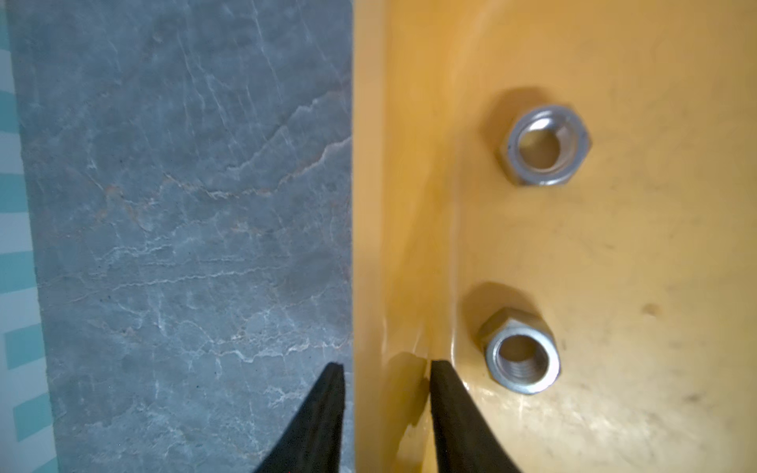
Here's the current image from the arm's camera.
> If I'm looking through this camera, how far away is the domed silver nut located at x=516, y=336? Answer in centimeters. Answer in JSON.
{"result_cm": 10.1}
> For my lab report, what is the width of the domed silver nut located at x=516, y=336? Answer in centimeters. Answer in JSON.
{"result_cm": 2.5}
